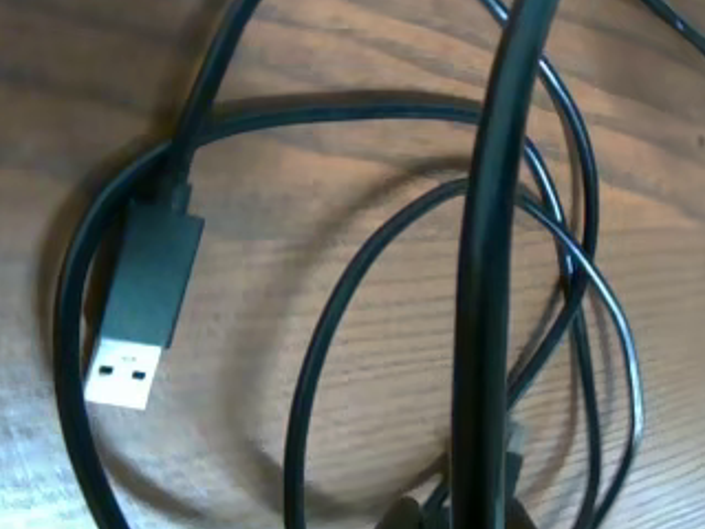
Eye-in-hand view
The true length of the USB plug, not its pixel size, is 49 mm.
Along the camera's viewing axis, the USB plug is 140 mm out.
